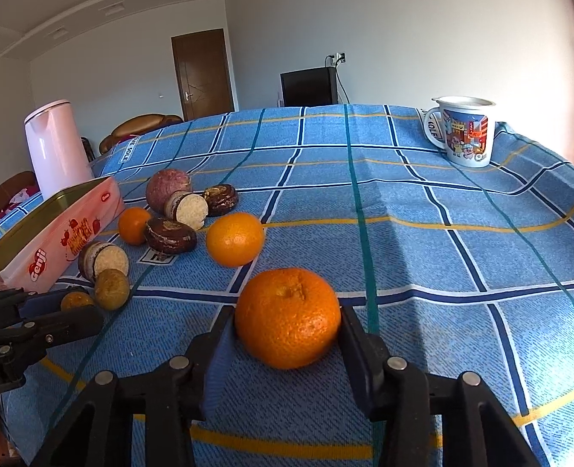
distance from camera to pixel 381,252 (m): 0.162
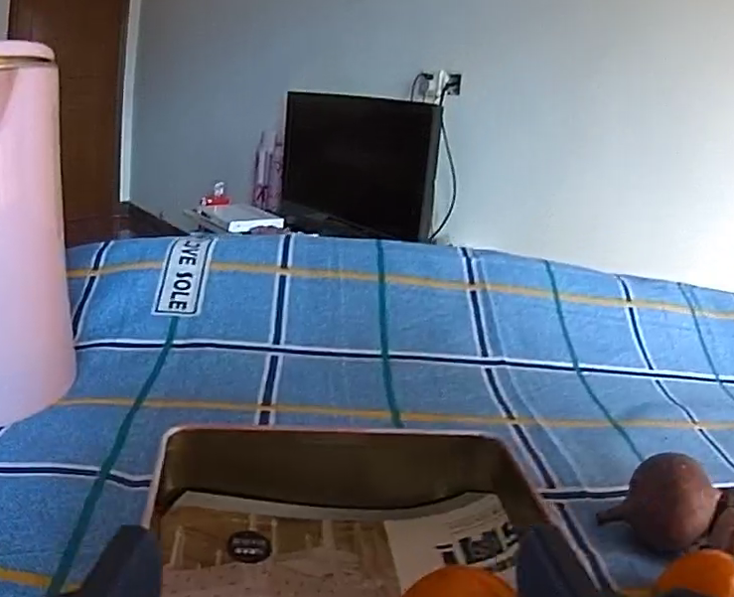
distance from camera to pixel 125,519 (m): 0.240
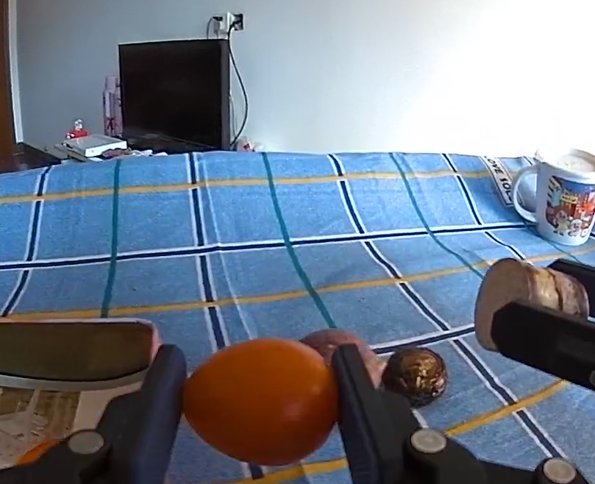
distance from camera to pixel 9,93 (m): 3.518
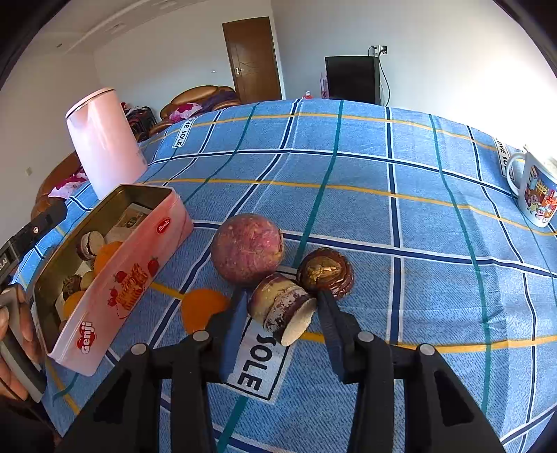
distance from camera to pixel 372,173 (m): 0.235
